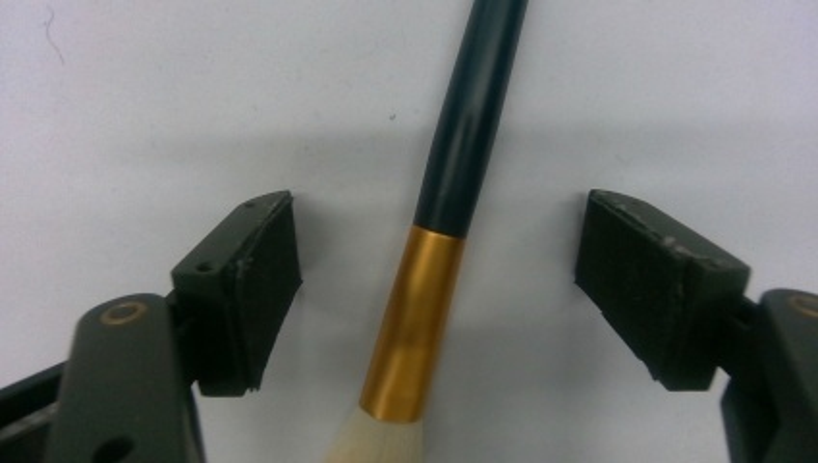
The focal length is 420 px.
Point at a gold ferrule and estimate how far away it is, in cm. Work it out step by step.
Pixel: (413, 325)
Edges: (387, 419), (440, 234)
Size in pixels = √((440 − 387)² + (419 − 234)²) = 192 px
True size ≈ 4.5 cm
Depth = focal length × true size / size in pixels = 420 × 4.5 / 192 = 9.8 cm
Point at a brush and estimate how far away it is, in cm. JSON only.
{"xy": [382, 431], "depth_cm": 9.7}
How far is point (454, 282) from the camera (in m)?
0.096
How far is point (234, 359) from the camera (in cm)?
6.3
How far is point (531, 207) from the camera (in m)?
0.099
